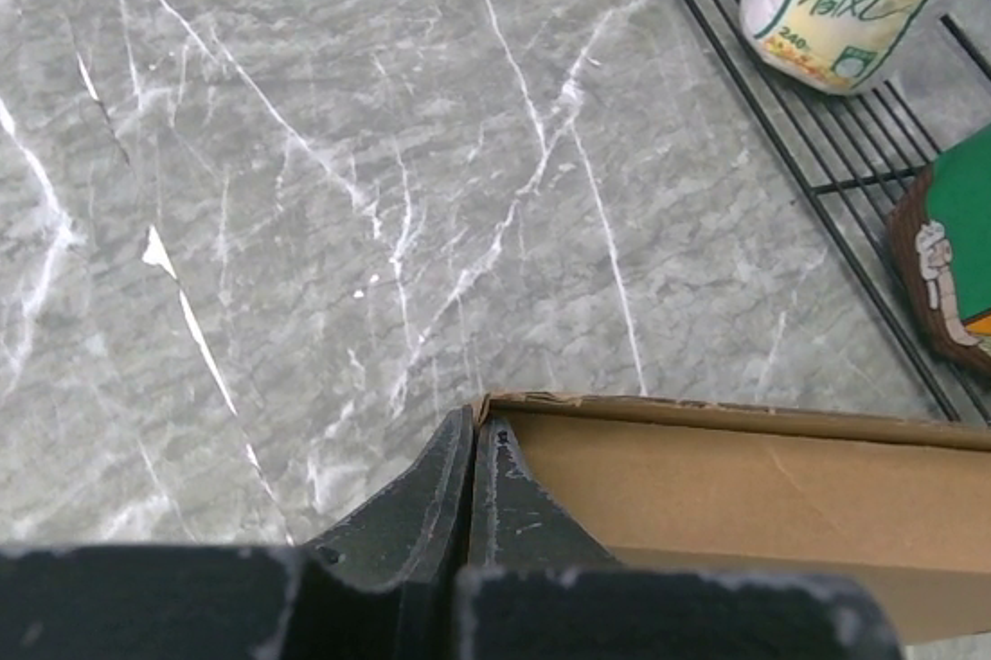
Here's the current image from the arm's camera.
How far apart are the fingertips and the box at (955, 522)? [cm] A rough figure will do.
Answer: 12 centimetres.
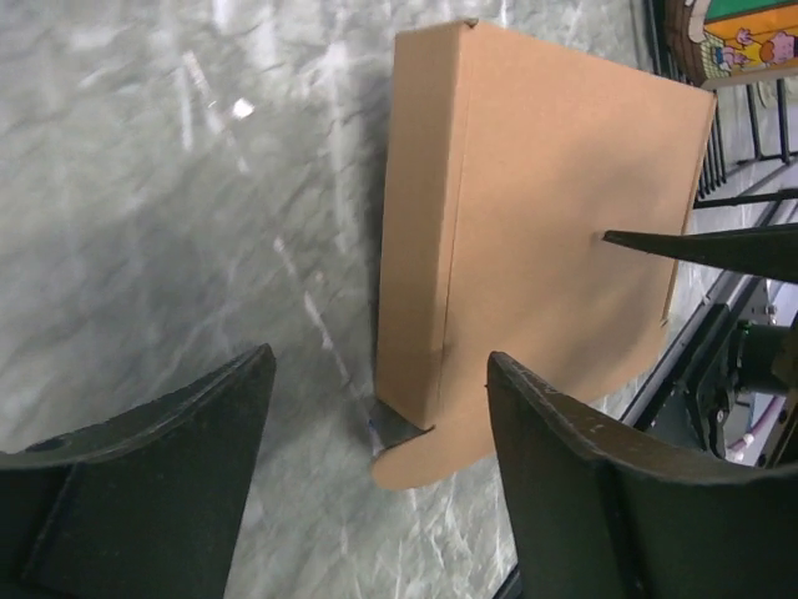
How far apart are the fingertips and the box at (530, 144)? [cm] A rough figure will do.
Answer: 9 centimetres.
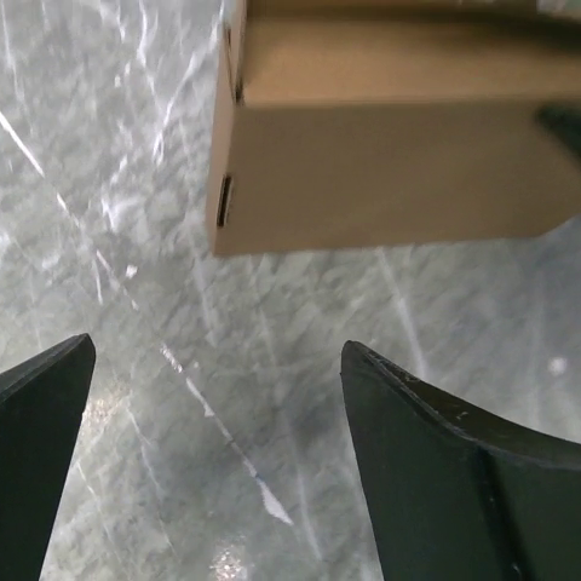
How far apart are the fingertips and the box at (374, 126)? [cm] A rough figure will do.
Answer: 9 centimetres.
